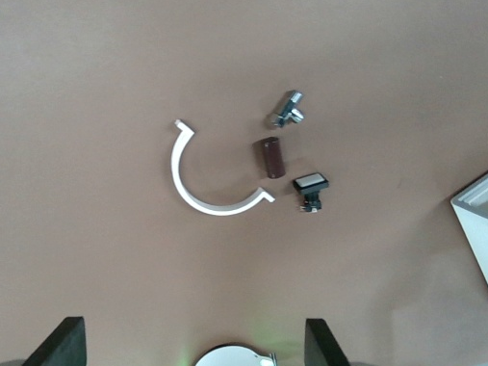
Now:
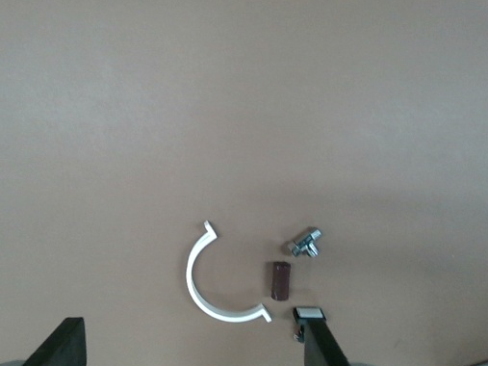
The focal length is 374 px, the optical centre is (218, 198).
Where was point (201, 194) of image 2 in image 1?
[161, 91]
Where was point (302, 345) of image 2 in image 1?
[311, 213]
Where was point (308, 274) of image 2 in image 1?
[299, 142]
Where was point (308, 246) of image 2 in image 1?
[291, 112]
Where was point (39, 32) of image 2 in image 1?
out of view
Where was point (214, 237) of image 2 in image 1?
[191, 134]
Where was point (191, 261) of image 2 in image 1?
[175, 167]
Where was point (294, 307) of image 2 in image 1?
[293, 180]
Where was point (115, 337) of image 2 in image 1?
[127, 266]
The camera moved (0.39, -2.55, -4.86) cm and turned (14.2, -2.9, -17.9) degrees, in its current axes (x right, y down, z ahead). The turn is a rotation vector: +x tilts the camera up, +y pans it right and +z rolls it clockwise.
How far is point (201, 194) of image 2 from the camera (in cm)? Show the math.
Same point in image 1: (161, 91)
Lens distortion: small
With the camera's turn undone = (161, 91) rotated by (-14.2, 2.9, 17.9) degrees = (202, 177)
Parallax in y = 177 − 194 = -17 px
Pixels from centre = 177 − 198 = -21 px
Depth = (focal length × move down − pixels from centre × move ahead) ÷ parallax = (374 × (-2.55) − (-21) × (-4.86)) ÷ (-17) = (-953.7 − 102.06) ÷ (-17) = -1055.76 ÷ (-17) = 62.1 cm
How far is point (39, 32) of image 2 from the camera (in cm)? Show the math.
Same point in image 1: out of view, so can't triangulate
Depth by eye ≈ 57.3 cm
